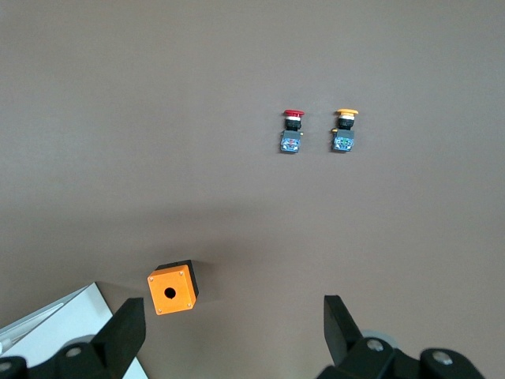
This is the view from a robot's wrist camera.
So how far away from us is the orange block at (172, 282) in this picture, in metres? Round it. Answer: 0.57 m
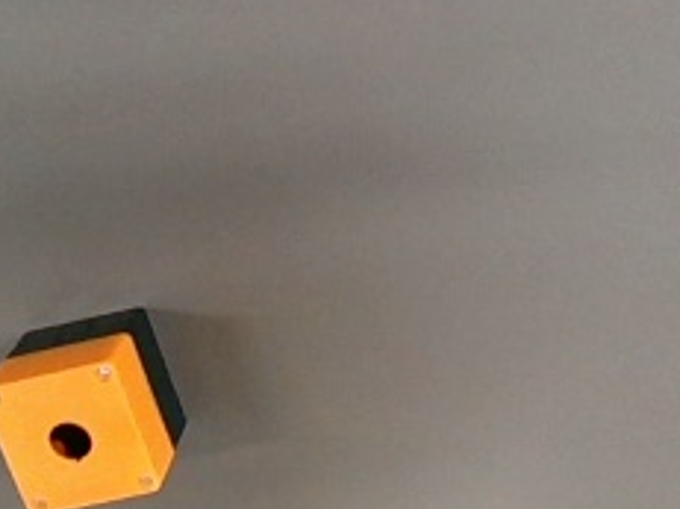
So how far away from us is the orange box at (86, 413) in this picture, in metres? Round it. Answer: 0.57 m
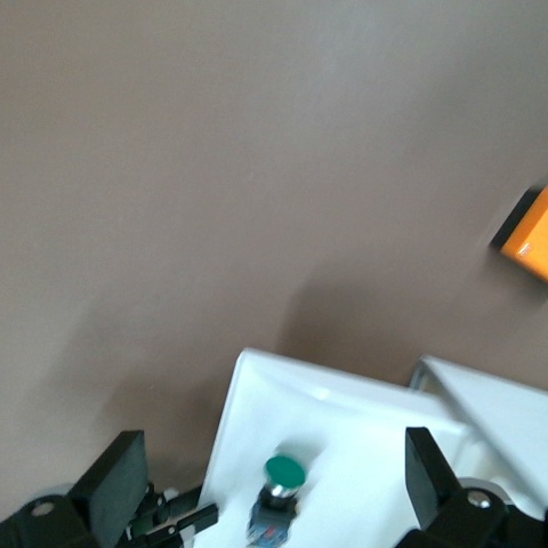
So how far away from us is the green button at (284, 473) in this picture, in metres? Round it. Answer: 0.38 m
